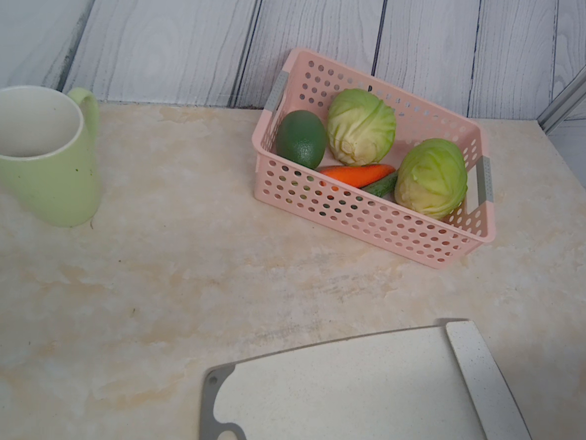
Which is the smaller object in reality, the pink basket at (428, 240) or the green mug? The green mug
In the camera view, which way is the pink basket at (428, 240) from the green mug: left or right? Right
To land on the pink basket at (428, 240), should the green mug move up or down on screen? Down
